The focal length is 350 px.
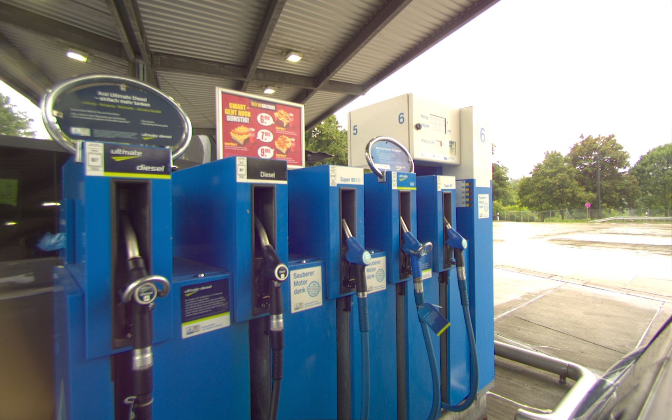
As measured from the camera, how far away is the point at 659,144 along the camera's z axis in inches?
2006

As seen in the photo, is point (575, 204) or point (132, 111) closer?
point (132, 111)

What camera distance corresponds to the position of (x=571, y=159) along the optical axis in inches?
1966

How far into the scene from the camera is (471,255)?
34.9 feet

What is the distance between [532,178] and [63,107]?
5648 cm

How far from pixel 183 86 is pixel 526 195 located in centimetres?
6496

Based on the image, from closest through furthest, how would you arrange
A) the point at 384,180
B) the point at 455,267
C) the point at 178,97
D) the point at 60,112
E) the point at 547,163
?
the point at 178,97 → the point at 384,180 → the point at 455,267 → the point at 60,112 → the point at 547,163

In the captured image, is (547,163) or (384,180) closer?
(384,180)

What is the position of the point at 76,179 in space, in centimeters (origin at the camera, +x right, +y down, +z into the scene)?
(-136, -14, 185)

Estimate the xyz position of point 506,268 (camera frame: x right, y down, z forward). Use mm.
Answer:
(4323, 1492, 8577)

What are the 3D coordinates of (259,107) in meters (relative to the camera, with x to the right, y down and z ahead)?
(-0.28, -0.37, 1.35)

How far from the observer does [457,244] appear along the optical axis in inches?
551

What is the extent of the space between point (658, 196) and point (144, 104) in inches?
2555

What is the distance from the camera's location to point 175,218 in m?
2.21

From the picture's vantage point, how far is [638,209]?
50697 mm

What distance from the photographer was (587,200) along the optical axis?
48.7 metres

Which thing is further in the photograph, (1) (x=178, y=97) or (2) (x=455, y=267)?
(2) (x=455, y=267)

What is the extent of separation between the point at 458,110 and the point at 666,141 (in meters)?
67.9

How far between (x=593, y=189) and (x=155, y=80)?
60.8m

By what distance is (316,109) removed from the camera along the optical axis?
1.59 m

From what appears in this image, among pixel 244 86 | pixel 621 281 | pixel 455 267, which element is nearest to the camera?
pixel 244 86

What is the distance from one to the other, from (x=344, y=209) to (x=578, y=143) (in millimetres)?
64458

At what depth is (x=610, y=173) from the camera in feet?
159
